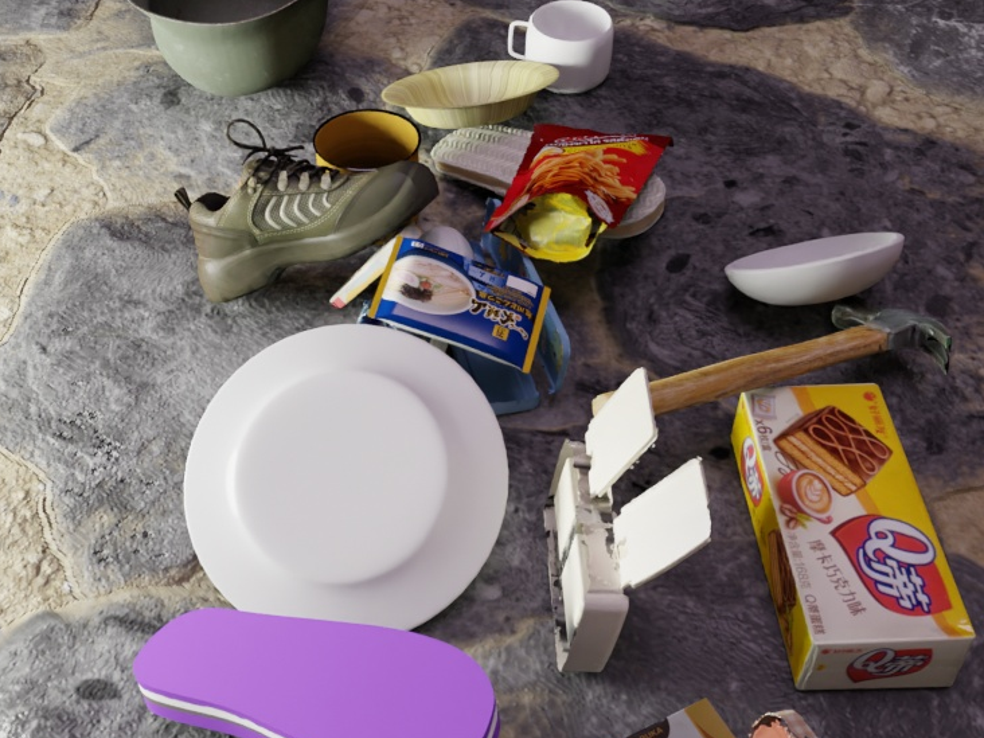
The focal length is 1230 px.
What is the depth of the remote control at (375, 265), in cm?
108.1
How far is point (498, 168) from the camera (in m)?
1.17
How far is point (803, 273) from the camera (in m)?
1.05
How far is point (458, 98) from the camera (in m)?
1.27
